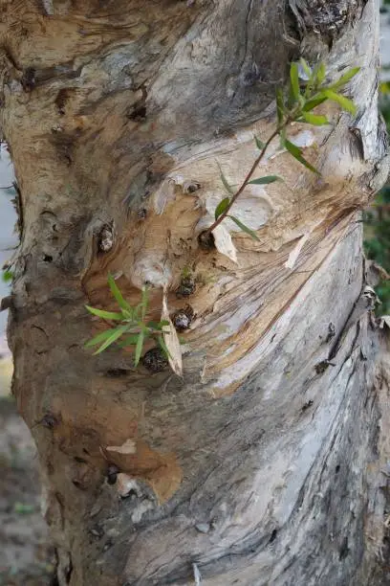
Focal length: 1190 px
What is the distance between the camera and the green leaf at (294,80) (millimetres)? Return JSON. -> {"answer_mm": 1203}
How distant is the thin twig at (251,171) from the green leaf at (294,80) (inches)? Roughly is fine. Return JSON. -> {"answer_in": 4}
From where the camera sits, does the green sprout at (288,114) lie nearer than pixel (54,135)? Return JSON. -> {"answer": true}
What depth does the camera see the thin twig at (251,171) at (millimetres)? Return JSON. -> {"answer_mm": 1266}
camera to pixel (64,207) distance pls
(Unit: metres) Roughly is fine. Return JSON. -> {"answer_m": 1.57}
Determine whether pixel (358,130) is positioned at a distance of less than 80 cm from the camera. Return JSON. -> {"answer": false}
